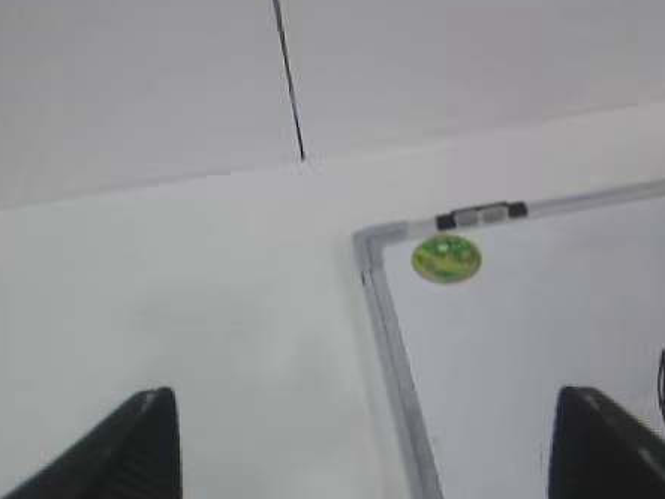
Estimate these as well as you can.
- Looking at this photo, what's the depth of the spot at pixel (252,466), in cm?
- ~48 centimetres
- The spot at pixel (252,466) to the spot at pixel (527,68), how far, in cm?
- ~42 centimetres
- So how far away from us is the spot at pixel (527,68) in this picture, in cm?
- ~66 centimetres
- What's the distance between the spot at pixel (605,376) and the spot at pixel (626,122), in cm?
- ~29 centimetres
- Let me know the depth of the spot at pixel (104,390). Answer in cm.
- ~53 centimetres
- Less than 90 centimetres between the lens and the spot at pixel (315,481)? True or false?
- true
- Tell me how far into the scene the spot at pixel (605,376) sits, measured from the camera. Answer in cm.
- ~49 centimetres
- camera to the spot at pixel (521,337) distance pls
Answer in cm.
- ~52 centimetres
